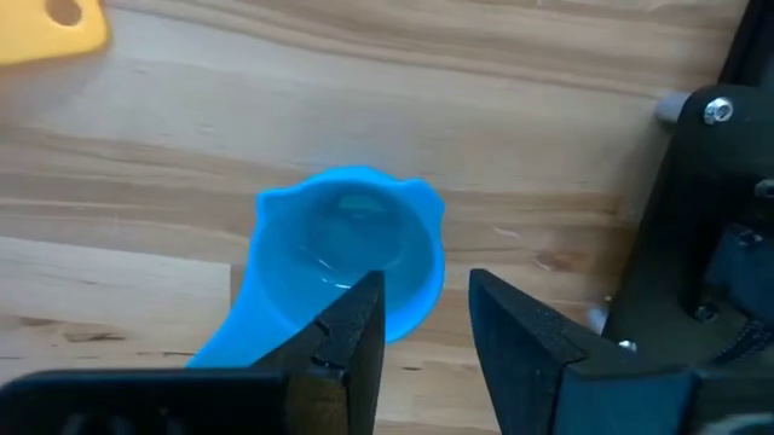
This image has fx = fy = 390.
If the yellow handle at (48, 28) were pushed directly away from the centre of the photo, which way would it move in the image, right or left? Return JSON.
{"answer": "left"}
After turning the picture upside down, would the teal measuring cup at (351, 247) end up nearer the bottom edge than the yellow handle at (48, 28)? Return JSON.
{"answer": "no"}
Is it false or true that the teal measuring cup at (351, 247) lies on the side of the yellow handle at (48, 28) opposite the right? Return JSON.
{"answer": "false"}
